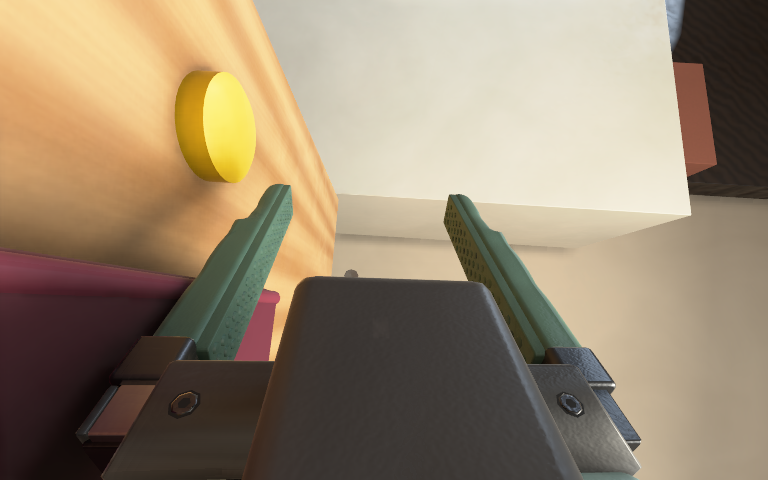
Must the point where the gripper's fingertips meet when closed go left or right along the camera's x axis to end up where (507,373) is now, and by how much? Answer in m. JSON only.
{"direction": "right", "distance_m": 0.021}

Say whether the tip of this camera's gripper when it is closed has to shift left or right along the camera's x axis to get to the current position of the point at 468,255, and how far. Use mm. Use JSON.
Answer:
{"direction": "right", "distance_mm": 42}

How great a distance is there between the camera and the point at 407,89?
0.71m

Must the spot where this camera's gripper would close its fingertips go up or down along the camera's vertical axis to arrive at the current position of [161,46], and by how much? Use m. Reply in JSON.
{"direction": "up", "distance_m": 0.063}

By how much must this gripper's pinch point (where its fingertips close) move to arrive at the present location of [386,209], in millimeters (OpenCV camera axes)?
(13, -52, 582)

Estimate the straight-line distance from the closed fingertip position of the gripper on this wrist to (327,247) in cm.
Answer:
38.8

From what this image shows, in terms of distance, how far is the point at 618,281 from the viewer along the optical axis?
3.459ft

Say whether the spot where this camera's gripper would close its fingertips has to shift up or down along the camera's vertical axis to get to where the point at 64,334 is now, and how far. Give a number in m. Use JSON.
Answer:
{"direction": "down", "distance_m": 0.036}

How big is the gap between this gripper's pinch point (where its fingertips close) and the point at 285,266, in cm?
18.5

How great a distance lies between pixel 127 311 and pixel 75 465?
0.03 m

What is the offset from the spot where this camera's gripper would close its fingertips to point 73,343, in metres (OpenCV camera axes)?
(-0.053, 0.039, -0.105)

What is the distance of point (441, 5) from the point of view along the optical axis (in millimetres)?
748

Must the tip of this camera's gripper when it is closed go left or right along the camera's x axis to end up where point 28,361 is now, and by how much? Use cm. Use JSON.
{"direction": "left", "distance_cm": 5.4}

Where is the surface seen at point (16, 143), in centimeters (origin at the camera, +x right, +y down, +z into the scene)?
(-9.7, -2.6, 8.6)

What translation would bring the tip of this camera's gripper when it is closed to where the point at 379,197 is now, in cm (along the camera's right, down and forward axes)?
(-0.2, -6.9, 50.0)

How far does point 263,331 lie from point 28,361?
112 mm

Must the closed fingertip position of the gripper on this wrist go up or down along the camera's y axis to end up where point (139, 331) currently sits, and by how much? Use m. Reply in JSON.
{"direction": "down", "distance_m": 0.041}

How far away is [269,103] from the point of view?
0.838 feet

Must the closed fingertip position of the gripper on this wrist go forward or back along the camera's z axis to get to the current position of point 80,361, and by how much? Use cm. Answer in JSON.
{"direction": "back", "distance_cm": 10.3}
